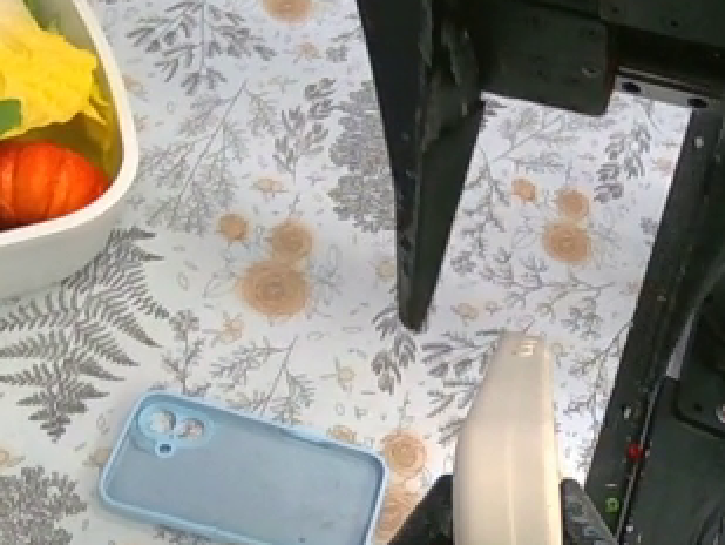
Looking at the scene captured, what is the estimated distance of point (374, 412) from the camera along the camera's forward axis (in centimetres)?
57.5

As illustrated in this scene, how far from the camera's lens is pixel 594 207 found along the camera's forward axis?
2.321 ft

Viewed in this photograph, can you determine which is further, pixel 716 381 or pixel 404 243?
pixel 716 381

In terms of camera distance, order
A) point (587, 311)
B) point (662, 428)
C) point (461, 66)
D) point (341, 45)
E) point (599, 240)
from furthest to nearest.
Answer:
point (341, 45) > point (599, 240) > point (587, 311) > point (662, 428) > point (461, 66)

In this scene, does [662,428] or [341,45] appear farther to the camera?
[341,45]

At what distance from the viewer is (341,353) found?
59.9 centimetres

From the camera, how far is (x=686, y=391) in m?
0.605

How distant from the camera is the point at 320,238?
65.1 centimetres

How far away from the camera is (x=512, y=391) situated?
4.59 inches

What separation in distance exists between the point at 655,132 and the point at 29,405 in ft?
1.730

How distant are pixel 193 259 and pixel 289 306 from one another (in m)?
0.070

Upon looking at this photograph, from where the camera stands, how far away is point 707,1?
0.676 ft

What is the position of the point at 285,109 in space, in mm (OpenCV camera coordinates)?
(-54, -119, 720)

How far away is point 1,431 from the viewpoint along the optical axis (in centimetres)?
54.1

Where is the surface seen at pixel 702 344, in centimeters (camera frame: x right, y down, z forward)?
(24.4, 5.0, 62.9)

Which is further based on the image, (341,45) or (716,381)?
(341,45)

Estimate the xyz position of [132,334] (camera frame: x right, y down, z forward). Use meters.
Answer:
(-0.138, 0.040, 0.588)

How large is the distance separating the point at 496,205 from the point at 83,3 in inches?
11.92

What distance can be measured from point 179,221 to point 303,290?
0.310ft

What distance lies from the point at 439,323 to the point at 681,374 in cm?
17.3

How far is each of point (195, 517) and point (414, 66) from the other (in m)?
0.362

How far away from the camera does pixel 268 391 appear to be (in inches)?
22.66

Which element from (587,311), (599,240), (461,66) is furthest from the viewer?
(599,240)
